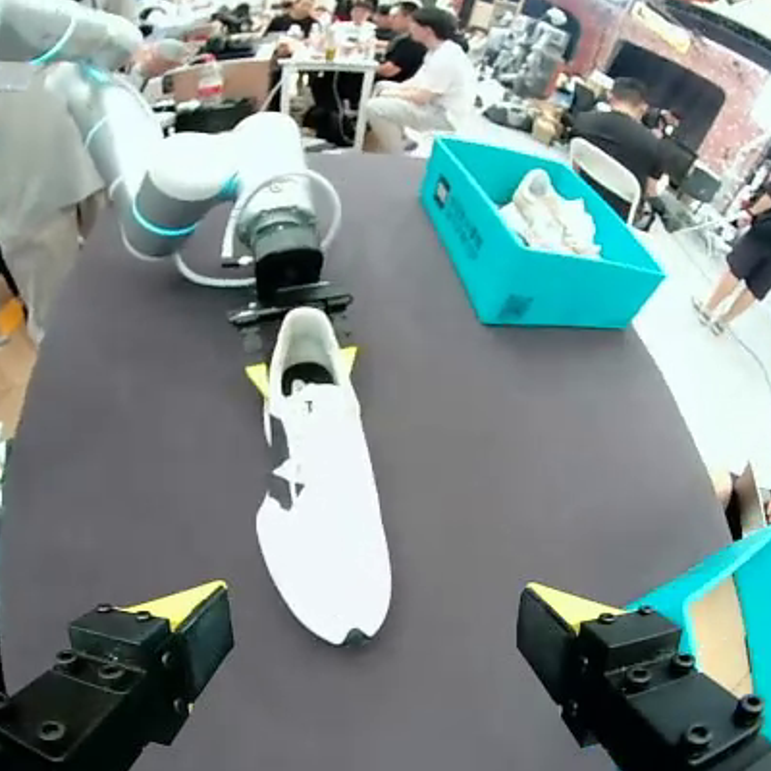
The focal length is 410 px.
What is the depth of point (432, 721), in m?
0.31
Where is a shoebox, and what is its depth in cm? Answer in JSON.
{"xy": [517, 286], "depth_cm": 47.7}
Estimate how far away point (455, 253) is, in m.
0.58
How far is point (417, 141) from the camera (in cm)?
221.3
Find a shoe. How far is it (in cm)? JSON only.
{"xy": [320, 532], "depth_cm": 31.2}
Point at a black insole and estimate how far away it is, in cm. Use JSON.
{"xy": [307, 372], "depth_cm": 40.1}
